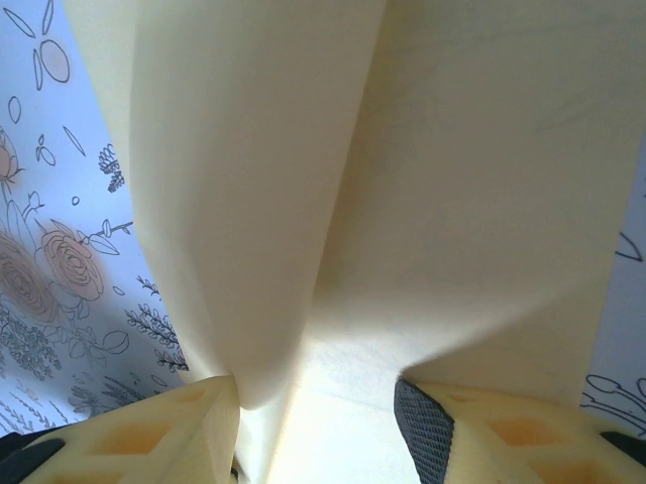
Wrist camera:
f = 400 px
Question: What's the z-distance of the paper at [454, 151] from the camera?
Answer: 6.2cm

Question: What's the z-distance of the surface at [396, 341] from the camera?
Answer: 8.4cm

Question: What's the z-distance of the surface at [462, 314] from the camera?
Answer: 7.4cm

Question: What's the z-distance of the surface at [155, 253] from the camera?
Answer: 10.4cm

